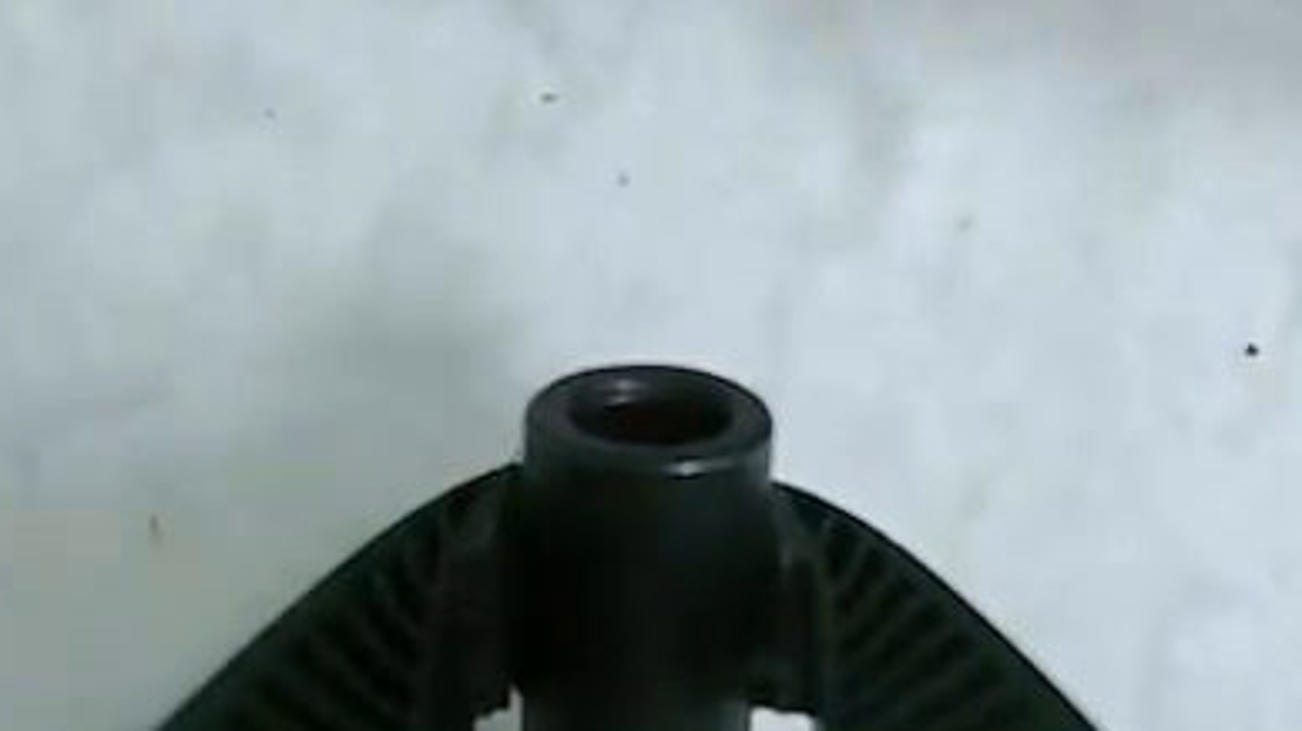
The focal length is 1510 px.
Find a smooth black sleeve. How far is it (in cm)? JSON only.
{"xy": [649, 702], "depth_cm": 11.6}
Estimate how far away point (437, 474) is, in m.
0.139
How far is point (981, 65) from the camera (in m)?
0.155
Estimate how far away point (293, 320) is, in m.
0.139
